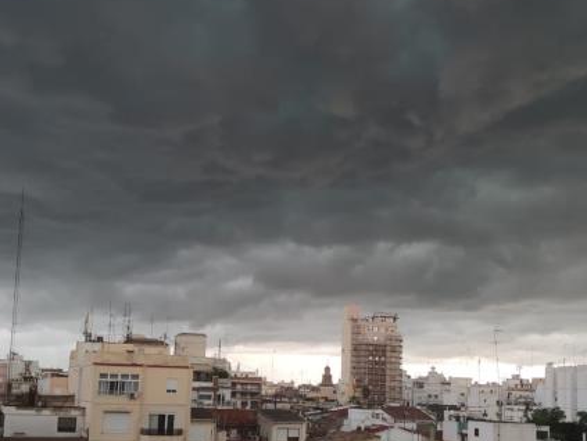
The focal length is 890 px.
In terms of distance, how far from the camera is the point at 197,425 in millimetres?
61968

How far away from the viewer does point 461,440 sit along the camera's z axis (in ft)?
250

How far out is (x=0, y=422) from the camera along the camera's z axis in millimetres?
65635

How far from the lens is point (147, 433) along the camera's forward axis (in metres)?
60.6

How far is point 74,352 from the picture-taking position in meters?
73.1

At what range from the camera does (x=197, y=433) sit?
61640 mm
